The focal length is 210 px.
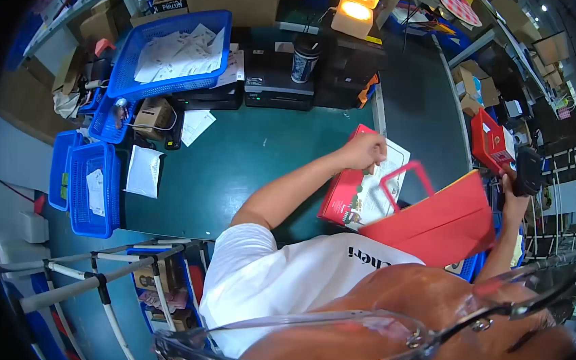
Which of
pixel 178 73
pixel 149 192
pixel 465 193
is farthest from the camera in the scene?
pixel 149 192

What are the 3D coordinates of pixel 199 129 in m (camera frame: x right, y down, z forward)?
(-0.340, -0.190, 0.731)

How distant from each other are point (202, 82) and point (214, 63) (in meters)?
0.07

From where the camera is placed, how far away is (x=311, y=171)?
0.40 metres

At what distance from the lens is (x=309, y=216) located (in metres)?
0.71

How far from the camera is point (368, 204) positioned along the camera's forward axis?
0.63 metres

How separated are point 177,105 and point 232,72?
250 mm

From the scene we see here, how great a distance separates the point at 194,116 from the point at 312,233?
622 millimetres

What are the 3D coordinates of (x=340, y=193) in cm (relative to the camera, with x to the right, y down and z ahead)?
(16.2, 4.2, 63.3)

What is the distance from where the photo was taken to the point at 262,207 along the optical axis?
0.42 m

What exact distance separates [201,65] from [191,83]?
2.67 inches

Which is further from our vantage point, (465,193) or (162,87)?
(162,87)

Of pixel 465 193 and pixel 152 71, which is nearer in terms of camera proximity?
pixel 465 193

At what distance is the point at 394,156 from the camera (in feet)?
2.19

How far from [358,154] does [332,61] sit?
0.33 metres

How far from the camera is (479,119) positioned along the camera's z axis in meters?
0.81

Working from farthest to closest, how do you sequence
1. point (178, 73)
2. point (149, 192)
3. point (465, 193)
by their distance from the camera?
point (149, 192) > point (178, 73) > point (465, 193)

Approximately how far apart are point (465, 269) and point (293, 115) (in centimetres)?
103.3

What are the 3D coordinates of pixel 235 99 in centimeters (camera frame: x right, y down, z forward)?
(-19.1, -28.5, 69.6)

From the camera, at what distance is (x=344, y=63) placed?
0.53 meters

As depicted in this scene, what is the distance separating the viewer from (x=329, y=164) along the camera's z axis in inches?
15.61

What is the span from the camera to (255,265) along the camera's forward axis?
22.3 cm

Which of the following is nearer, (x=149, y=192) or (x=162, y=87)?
(x=162, y=87)
